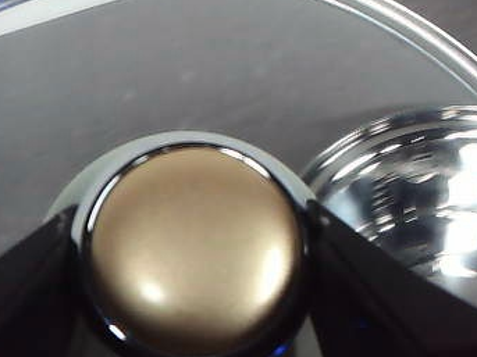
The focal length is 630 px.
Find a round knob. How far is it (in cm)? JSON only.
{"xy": [196, 243], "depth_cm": 10.4}
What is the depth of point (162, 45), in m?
0.757
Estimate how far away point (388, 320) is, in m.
0.085
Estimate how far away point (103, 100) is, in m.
0.707
